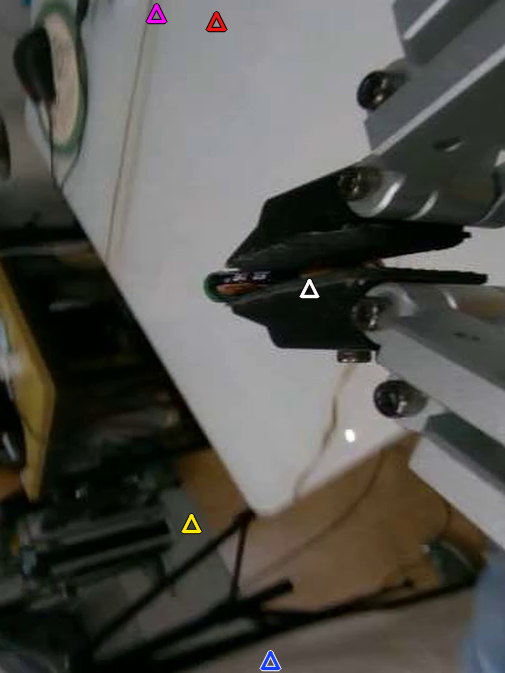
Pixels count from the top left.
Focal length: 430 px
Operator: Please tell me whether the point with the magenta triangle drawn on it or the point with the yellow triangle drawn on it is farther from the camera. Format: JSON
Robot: {"answer": "point with the yellow triangle drawn on it"}
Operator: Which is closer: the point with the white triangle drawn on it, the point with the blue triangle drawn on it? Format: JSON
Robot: {"answer": "point with the white triangle drawn on it"}
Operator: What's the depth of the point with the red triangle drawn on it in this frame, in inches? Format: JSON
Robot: {"answer_in": 14.4}
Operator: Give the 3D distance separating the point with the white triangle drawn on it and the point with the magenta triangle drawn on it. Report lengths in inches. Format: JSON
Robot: {"answer_in": 18.5}
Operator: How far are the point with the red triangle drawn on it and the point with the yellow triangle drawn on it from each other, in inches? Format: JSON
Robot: {"answer_in": 111.4}
